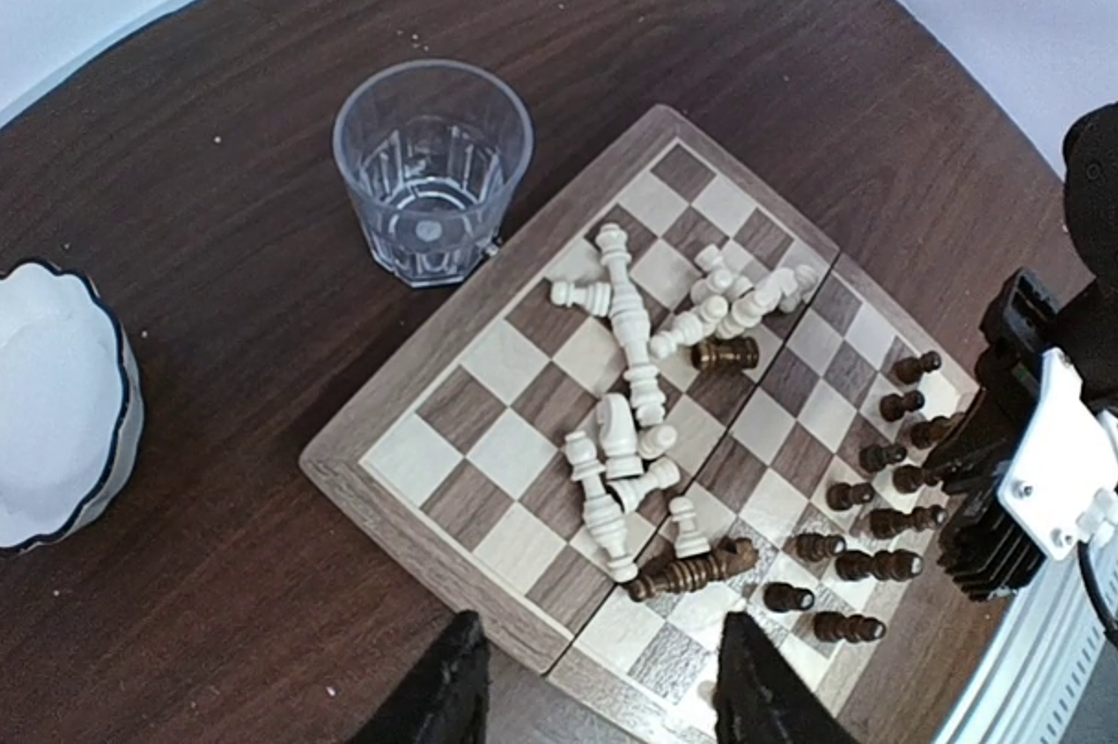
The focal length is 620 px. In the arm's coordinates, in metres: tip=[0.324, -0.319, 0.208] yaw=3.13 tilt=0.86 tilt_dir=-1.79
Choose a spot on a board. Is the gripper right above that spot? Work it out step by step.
Board: at (444, 459)
Spot straight below the gripper: (509, 598)
Offset right in the image ≈ -0.031 m
Offset up in the image ≈ 0.060 m
Image right, in the arm's axes = (cos(yaw), sin(yaw)) = (cos(3.13), sin(3.13)) = (-1.000, 0.012)
Image up, in the arm's axes = (-sin(yaw), cos(yaw)) = (-0.012, -1.000)
Move = offset right × image right + offset up × image up = -0.031 × (-1.000, 0.012) + 0.060 × (-0.012, -1.000) = (0.030, -0.060) m
Target = tip + move = (0.324, -0.319) + (0.030, -0.060) = (0.354, -0.379) m
Length of the move = √(0.030² + (-0.060)²) = 0.067 m
Lined up (within 0.02 m)? 0.067 ≥ 0.02, so no
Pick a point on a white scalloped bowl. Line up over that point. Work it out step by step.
White scalloped bowl: at (69, 407)
Spot straight below the gripper: (509, 598)
Offset right in the image ≈ -0.233 m
Offset up in the image ≈ 0.061 m
Image right, in the arm's axes = (cos(yaw), sin(yaw)) = (cos(3.13), sin(3.13)) = (-1.000, 0.012)
Image up, in the arm's axes = (-sin(yaw), cos(yaw)) = (-0.012, -1.000)
Move = offset right × image right + offset up × image up = -0.233 × (-1.000, 0.012) + 0.061 × (-0.012, -1.000) = (0.232, -0.064) m
Target = tip + move = (0.324, -0.319) + (0.232, -0.064) = (0.556, -0.383) m
Length of the move = √(0.232² + (-0.064)²) = 0.241 m
Lined up before moving (within 0.02 m)? 0.241 ≥ 0.02, so no
